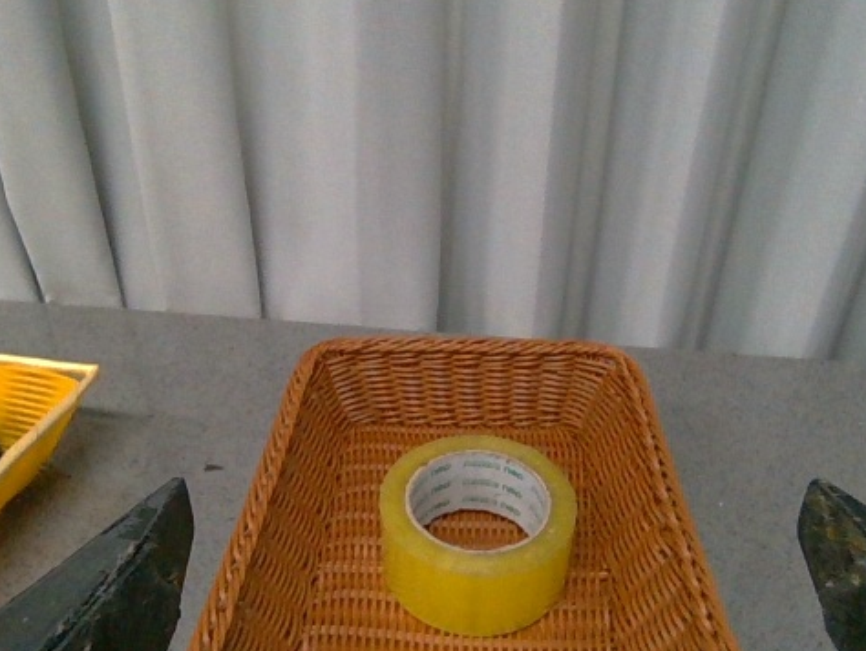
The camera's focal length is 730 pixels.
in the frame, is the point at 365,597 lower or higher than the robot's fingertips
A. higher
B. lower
B.

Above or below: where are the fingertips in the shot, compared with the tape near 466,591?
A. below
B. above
B.

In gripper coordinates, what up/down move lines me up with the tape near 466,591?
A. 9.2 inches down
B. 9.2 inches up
A.

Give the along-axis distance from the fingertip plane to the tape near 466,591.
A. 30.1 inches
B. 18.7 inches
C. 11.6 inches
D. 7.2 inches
D.

